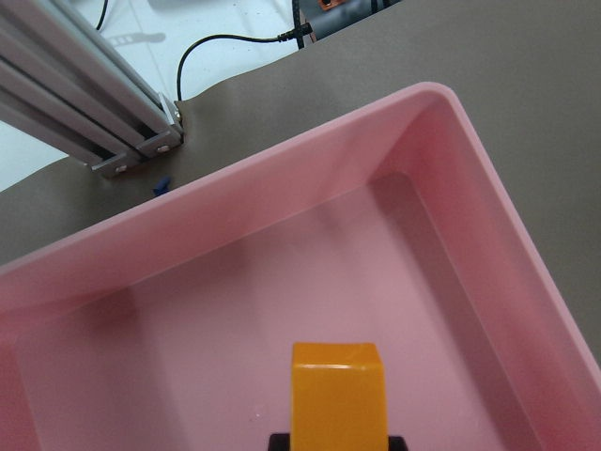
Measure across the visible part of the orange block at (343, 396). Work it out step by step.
Physical size ≈ 2.4 cm
Endpoints: (292, 396), (384, 396)
Size in pixels = 384 - 292 = 92 px
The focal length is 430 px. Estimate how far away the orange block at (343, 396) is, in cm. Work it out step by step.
Distance from the camera = focal length * physical size / size in pixels = 430 * 2.4 / 92 = 11.2 cm
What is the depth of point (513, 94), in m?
0.299
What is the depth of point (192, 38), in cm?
45.4
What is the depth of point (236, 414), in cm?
27.9
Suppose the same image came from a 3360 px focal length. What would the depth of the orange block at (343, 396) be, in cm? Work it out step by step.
Distance from the camera = focal length * physical size / size in pixels = 3360 * 2.4 / 92 = 87.7 cm
